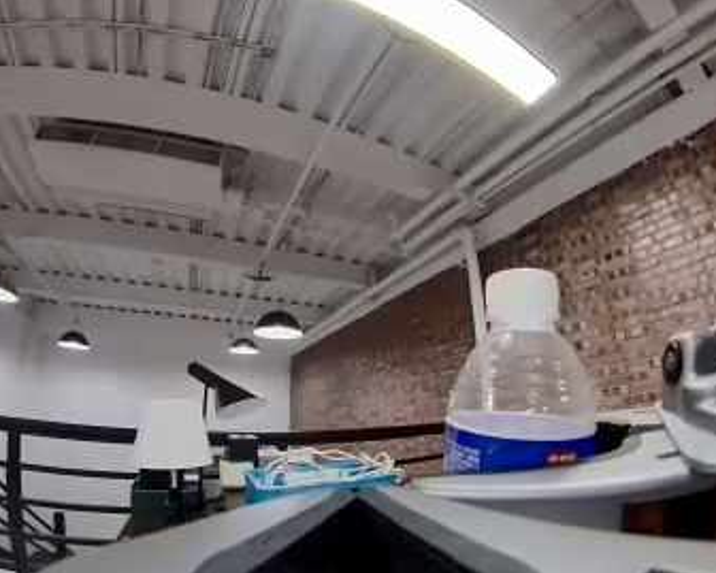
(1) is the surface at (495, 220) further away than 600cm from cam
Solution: No.
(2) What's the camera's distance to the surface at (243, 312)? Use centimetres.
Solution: ~478.2cm.
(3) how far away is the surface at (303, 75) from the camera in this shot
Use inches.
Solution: ~70.3in.
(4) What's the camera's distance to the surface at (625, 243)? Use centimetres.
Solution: ~160.7cm.
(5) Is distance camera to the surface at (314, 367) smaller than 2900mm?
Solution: No.
